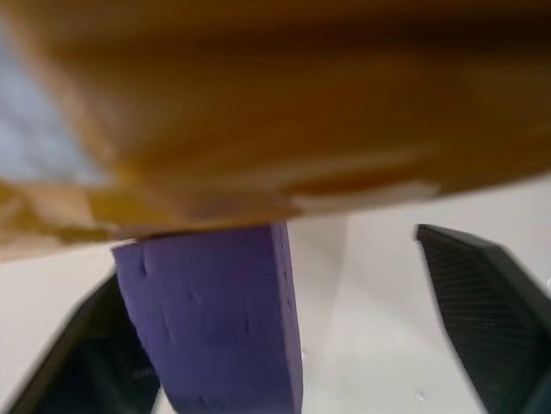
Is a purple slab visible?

Yes

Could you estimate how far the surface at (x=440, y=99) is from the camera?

Close to 6.3 centimeters.

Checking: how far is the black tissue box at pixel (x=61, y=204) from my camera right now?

I can't find the black tissue box in this picture.

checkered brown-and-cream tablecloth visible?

No

